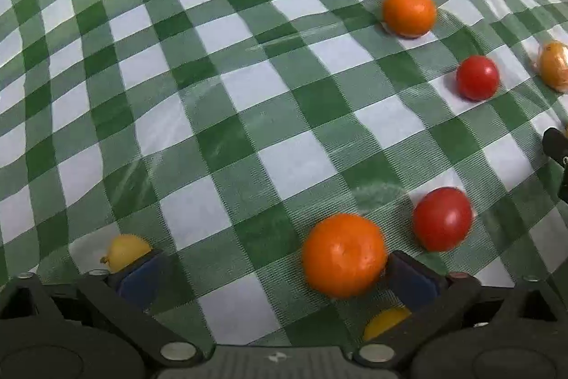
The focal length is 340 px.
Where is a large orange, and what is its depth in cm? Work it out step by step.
Position in the image: (343, 254)
Endpoints: (324, 293), (362, 217)
Apparent span = √((362 − 324)² + (293 − 217)²) = 85 px
Actual span ≈ 3.6 cm
Depth = focal length × actual span / apparent span = 340 × 3.6 / 85 = 14.4 cm
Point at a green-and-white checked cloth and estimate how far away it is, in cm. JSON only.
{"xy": [164, 56], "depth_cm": 21.1}
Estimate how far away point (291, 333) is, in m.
0.143
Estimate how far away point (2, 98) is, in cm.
21.0
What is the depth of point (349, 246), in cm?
13.4
